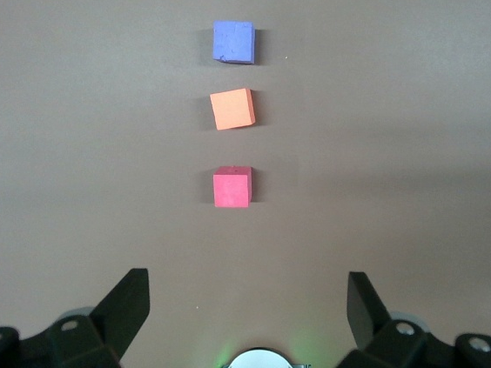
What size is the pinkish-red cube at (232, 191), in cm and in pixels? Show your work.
True span ~ 7.3 cm
Endpoints: (232, 166), (232, 207)
Span in the image = 207 - 166 = 41 px
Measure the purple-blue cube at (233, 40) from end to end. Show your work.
True span ~ 6.3 cm
Endpoints: (233, 63), (234, 21)
Span in the image = sqrt((234 - 233)**2 + (63 - 21)**2) = 42 px
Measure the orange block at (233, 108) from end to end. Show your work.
True span ~ 6.5 cm
Endpoints: (213, 112), (253, 105)
Span in the image = sqrt((253 - 213)**2 + (112 - 105)**2) = 41 px
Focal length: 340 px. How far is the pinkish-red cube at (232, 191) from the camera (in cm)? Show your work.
Depth = focal length * true span / span in the image = 340 * 7.3 / 41 = 60.5 cm
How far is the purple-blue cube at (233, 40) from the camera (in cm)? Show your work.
Depth = focal length * true span / span in the image = 340 * 6.3 / 42 = 51.0 cm
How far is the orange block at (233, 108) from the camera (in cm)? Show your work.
Depth = focal length * true span / span in the image = 340 * 6.5 / 41 = 53.9 cm
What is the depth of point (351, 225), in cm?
65.0
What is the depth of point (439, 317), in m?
0.684
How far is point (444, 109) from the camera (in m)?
0.597
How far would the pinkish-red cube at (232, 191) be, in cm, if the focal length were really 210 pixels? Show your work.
Depth = focal length * true span / span in the image = 210 * 7.3 / 41 = 37.4 cm
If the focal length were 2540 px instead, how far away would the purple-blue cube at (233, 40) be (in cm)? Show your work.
Depth = focal length * true span / span in the image = 2540 * 6.3 / 42 = 381.0 cm
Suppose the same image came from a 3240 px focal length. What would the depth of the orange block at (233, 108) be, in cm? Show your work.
Depth = focal length * true span / span in the image = 3240 * 6.5 / 41 = 513.7 cm
